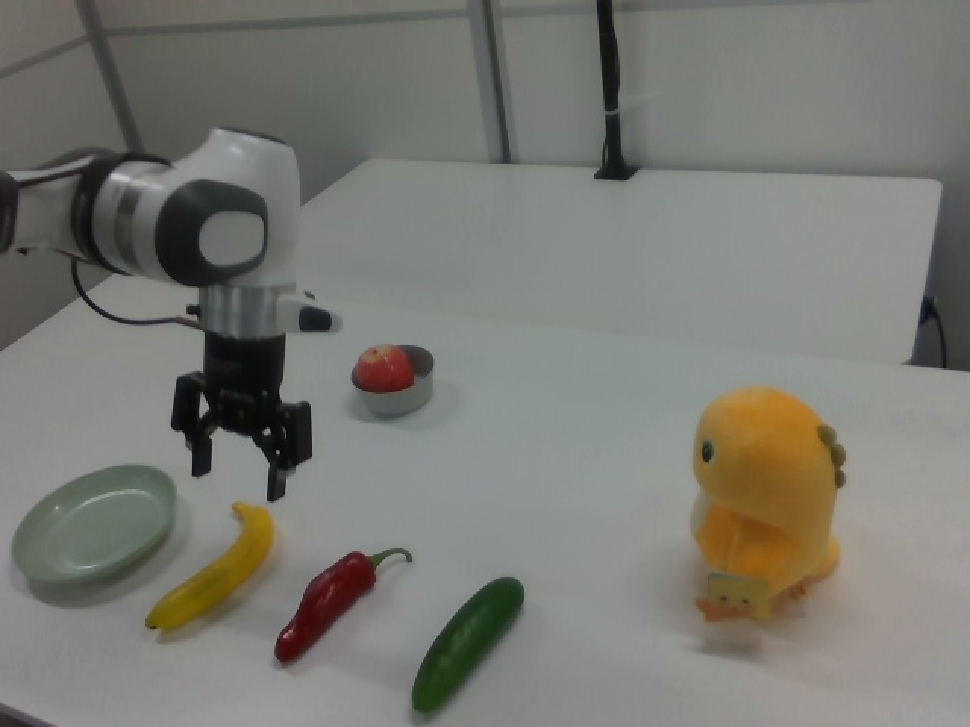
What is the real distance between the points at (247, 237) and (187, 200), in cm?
6.3
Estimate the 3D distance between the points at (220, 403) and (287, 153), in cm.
24.9
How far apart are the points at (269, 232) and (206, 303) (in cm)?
9.0
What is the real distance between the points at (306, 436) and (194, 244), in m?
0.236
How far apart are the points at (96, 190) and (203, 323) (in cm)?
15.2
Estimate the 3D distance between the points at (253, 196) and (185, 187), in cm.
6.9
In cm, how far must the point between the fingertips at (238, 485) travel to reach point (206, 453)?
4.9
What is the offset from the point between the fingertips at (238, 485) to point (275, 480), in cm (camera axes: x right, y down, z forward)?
4.4, -0.9, -3.1
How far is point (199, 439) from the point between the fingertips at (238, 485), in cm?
6.0
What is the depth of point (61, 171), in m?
0.763
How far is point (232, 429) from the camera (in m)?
0.900
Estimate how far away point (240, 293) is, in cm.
82.5
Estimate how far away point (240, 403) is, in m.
0.888
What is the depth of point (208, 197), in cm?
73.8
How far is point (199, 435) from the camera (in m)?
0.918
